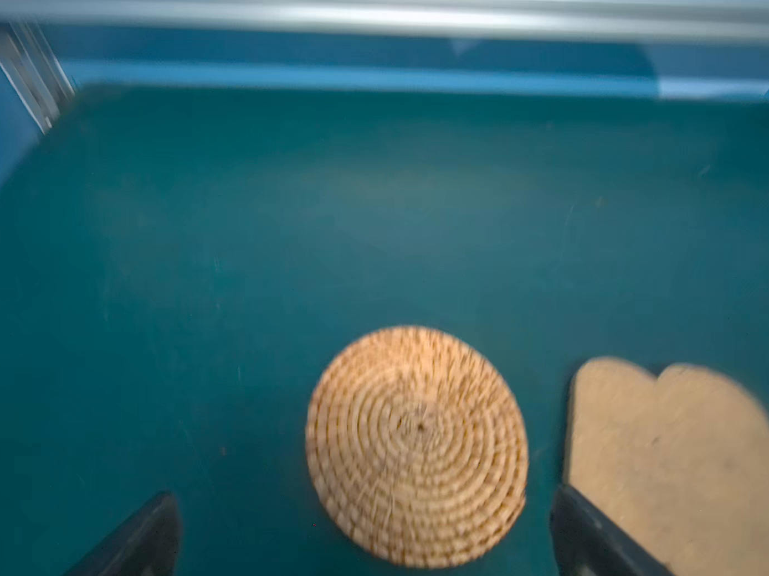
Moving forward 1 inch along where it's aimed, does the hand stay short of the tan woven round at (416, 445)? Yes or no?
Yes.

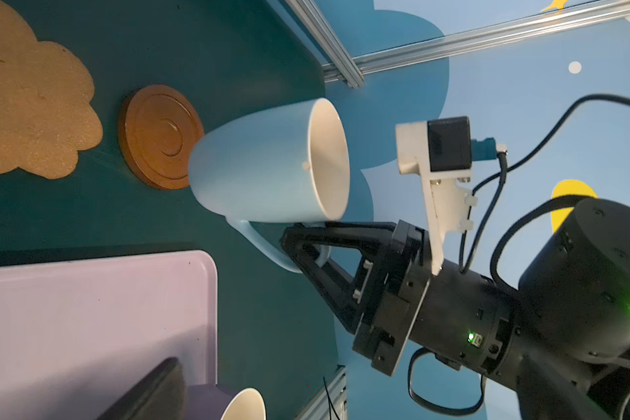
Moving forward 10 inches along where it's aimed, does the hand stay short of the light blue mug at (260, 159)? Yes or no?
No.

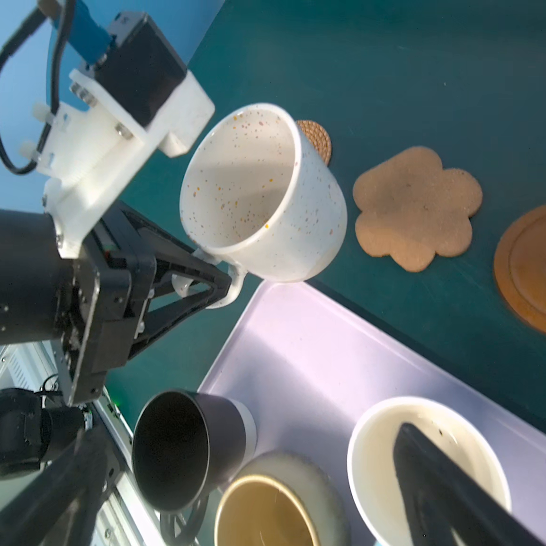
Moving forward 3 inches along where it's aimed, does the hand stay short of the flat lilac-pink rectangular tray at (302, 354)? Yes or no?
Yes.

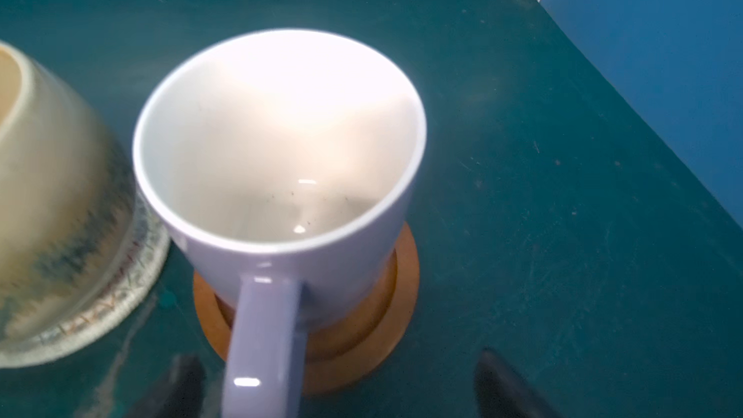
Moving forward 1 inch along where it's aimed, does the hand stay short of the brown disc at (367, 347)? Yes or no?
Yes.

